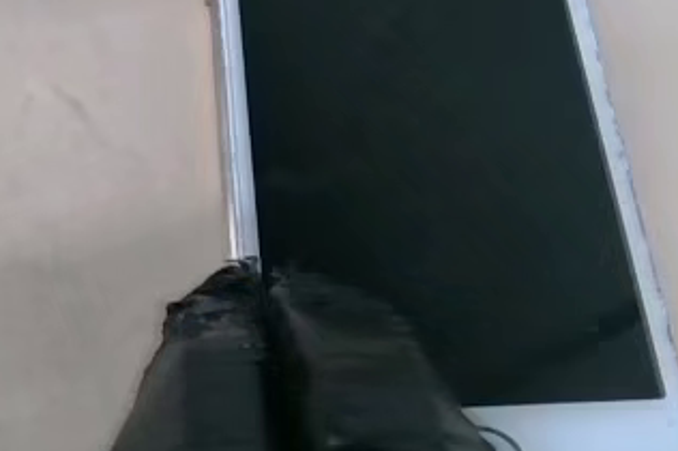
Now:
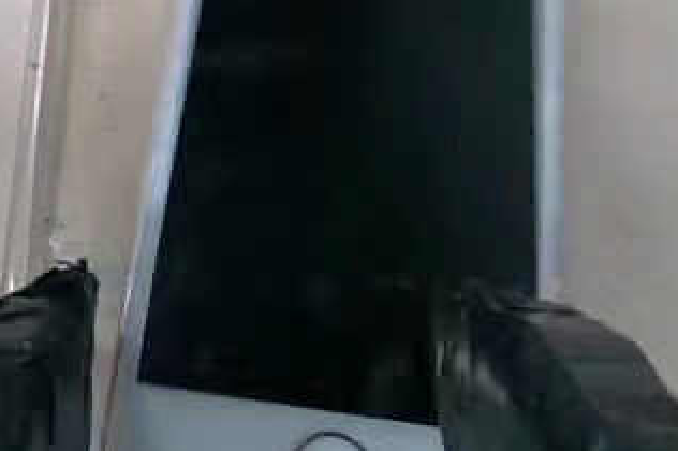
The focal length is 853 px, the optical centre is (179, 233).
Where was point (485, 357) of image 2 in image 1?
on the gripper
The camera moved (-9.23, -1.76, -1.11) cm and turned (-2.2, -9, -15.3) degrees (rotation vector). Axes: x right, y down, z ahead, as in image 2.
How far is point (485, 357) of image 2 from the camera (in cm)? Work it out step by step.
In image 1: it moves with the camera, so can't triangulate
Depth by eye ≈ 8.3 cm
